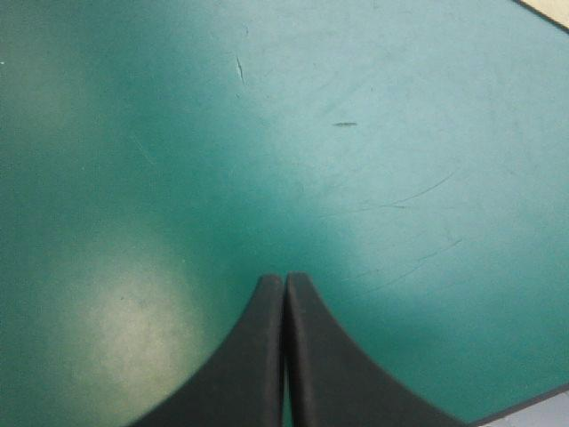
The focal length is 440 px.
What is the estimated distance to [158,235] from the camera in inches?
7.36

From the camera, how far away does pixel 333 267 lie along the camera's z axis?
0.181m

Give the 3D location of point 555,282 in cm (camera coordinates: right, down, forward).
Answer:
(10.8, 3.6, 17.5)

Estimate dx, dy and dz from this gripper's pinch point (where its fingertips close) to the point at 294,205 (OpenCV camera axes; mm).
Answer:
(4, -26, 64)

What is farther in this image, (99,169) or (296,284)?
(99,169)

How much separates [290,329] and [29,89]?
168 millimetres

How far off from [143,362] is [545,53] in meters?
0.209

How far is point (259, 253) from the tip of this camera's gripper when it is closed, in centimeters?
6.5

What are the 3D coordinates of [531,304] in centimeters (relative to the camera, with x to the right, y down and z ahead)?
(9.8, 4.5, 17.5)

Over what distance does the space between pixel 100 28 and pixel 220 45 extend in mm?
54

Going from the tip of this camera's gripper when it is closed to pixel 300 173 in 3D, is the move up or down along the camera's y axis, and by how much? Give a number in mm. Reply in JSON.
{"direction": "up", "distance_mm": 39}

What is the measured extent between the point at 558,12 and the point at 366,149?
3.78 inches

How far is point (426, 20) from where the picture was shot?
7.33 inches

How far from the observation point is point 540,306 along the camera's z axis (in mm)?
174

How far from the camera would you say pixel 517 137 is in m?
0.180

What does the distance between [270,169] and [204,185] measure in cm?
2.9

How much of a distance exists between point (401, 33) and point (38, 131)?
0.531 feet

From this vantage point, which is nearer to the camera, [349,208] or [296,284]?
[296,284]

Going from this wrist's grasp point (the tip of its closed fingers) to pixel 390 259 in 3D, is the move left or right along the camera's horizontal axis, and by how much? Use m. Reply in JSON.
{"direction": "right", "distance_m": 0.043}

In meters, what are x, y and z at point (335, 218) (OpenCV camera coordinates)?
(0.023, 0.011, 0.182)

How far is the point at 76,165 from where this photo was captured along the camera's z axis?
192mm

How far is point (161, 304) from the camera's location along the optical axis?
0.606 feet

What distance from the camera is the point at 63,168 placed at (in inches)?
7.56

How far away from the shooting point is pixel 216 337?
0.598 feet

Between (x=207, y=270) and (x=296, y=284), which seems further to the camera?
(x=207, y=270)
